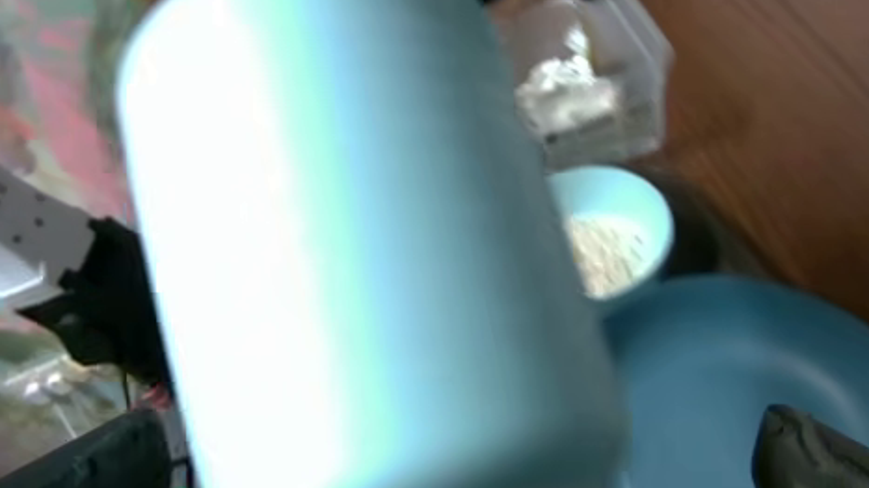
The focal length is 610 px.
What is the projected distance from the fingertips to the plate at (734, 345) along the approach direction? 24.4 cm
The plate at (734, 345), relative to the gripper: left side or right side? Right
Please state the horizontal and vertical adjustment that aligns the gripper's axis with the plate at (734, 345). 17.7 cm to the right; 14.7 cm down
